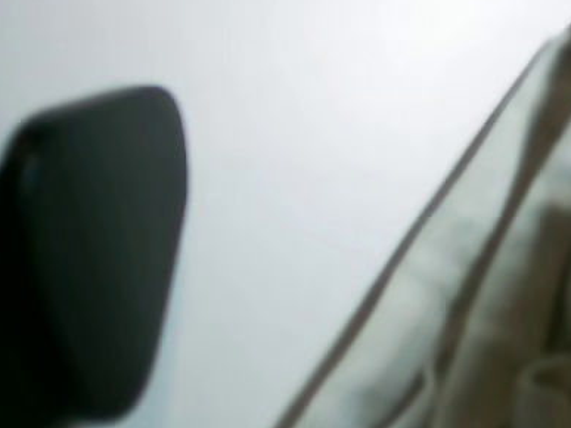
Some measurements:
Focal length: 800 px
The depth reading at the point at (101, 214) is 0.085 m.
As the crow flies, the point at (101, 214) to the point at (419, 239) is 0.058 m.
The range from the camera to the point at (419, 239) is 0.128 m.
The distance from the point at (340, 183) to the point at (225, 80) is 0.025 m.
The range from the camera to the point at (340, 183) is 0.137 m.
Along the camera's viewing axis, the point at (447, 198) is 0.130 m out.
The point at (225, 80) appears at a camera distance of 0.137 m.
